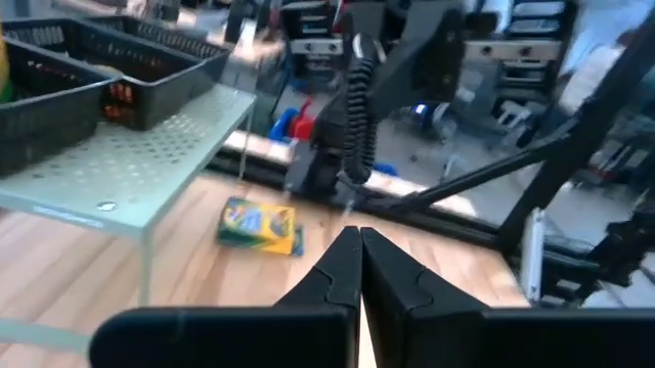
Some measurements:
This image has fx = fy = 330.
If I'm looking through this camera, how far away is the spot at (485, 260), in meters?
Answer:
0.586 meters from the camera.
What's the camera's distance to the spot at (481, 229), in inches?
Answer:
25.1 inches, roughly.
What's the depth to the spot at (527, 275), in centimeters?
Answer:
About 54.5 centimeters from the camera.
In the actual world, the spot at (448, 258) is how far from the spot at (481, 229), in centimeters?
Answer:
The distance is about 13.0 centimeters.
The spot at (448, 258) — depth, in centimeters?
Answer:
Estimated at 55.3 centimeters.
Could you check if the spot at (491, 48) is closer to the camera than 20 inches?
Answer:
yes
